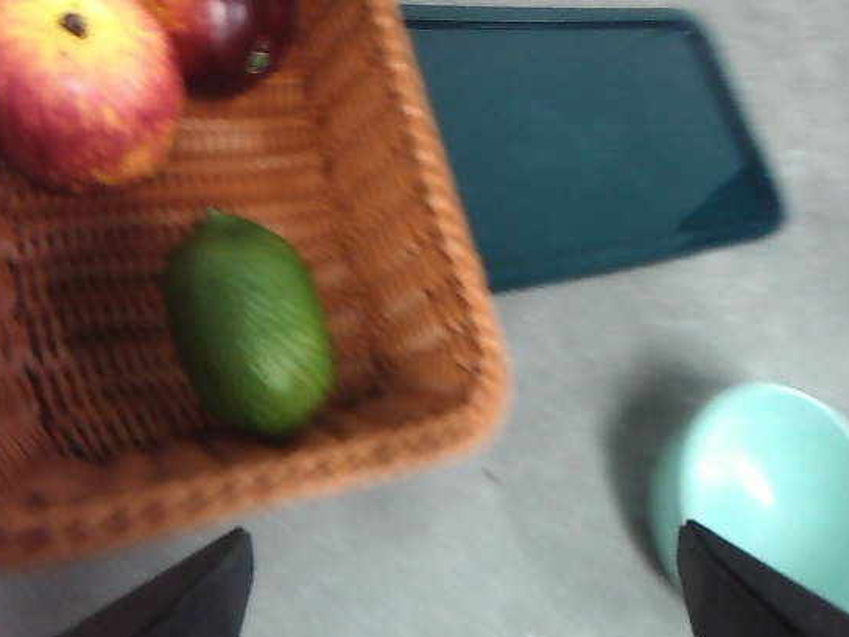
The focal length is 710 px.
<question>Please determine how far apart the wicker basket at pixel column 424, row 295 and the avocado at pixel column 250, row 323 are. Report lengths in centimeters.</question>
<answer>About 7.7 cm</answer>
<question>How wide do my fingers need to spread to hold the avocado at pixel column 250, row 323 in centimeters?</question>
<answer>About 5.2 cm</answer>
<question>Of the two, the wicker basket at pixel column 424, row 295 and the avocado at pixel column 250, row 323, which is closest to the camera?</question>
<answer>The avocado</answer>
